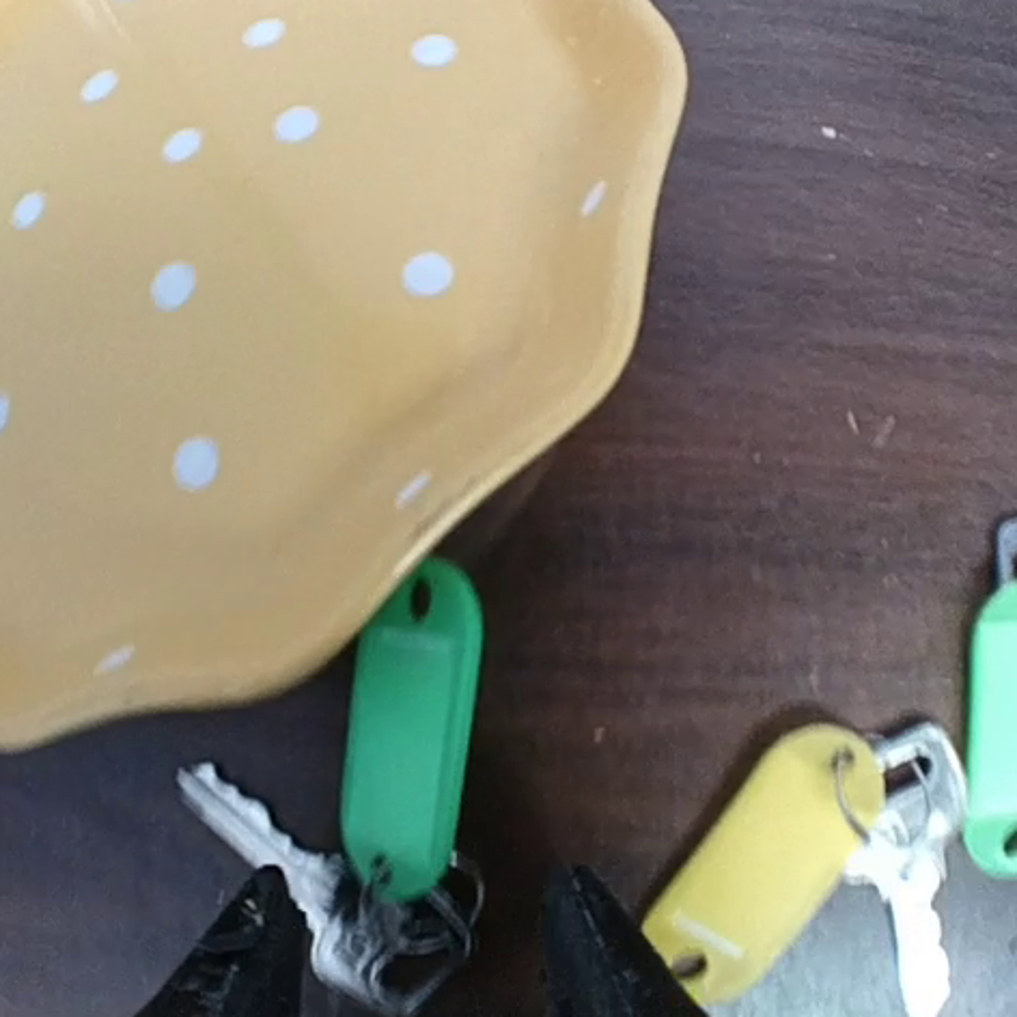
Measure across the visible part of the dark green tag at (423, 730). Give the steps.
Physical size: about 1.8 cm
Opposite edges: (347, 722), (471, 736)
Apparent size = sqrt((471 - 347)^2 + (736 - 722)^2) = 125 px
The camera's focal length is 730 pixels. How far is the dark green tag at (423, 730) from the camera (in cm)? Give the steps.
Distance from the camera = focal length * physical size / apparent size = 730 * 1.8 / 125 = 10.5 cm
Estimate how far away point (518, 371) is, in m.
0.091
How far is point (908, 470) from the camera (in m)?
0.096
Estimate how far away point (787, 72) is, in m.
0.106
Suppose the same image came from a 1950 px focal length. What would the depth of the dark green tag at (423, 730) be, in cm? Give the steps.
Distance from the camera = focal length * physical size / apparent size = 1950 * 1.8 / 125 = 28.1 cm
